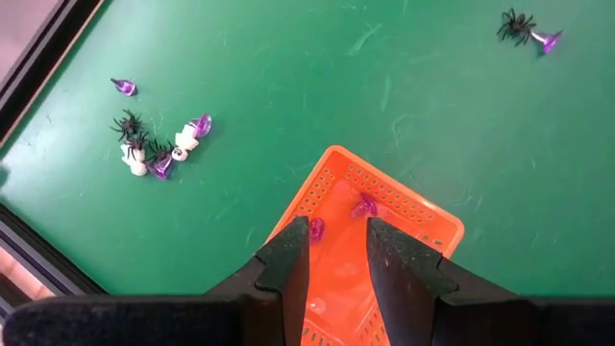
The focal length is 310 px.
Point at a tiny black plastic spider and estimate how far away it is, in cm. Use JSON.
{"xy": [517, 25], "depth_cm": 28.0}
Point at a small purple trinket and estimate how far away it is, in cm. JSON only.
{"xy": [125, 86], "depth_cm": 32.3}
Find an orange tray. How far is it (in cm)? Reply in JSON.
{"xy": [342, 322], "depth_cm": 27.0}
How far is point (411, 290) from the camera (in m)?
0.069
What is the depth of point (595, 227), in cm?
25.4
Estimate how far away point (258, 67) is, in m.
0.308
